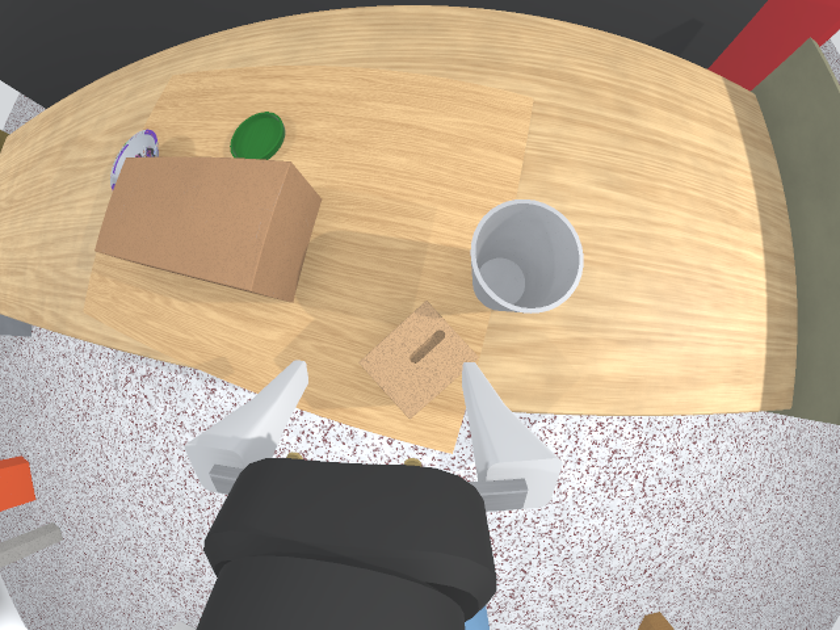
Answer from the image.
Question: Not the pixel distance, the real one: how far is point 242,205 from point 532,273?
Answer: 25.1 cm

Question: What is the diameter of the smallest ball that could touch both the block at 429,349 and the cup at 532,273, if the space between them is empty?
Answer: 3.2 cm

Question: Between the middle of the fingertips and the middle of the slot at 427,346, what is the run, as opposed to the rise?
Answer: 2.3 cm

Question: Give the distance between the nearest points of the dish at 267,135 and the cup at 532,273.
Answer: 25.0 cm

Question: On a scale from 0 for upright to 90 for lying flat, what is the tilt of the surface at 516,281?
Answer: 89°

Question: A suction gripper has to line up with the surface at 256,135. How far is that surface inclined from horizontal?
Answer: 0°

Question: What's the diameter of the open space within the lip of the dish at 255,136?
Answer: 6.4 cm

